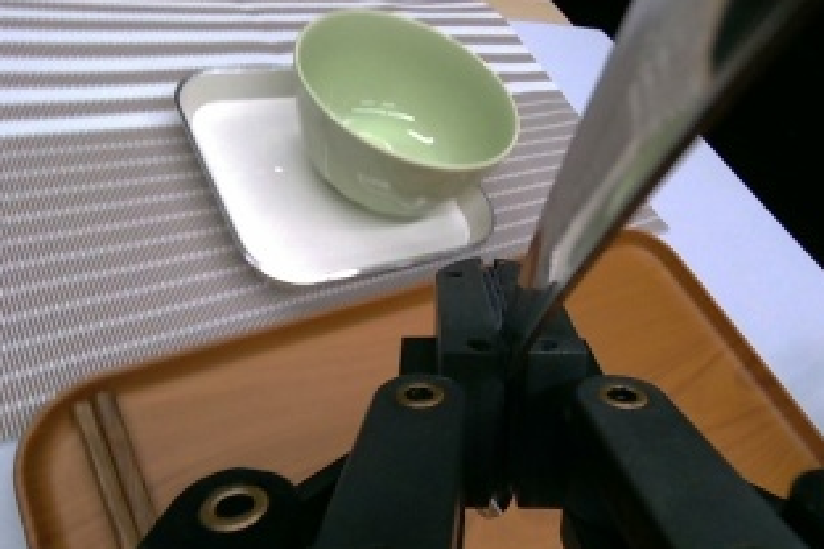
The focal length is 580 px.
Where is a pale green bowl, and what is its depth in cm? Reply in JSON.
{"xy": [408, 114], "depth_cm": 35.4}
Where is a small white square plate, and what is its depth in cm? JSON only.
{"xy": [315, 241], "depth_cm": 29.9}
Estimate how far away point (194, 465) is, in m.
0.216
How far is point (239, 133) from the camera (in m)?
0.322
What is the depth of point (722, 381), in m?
0.356
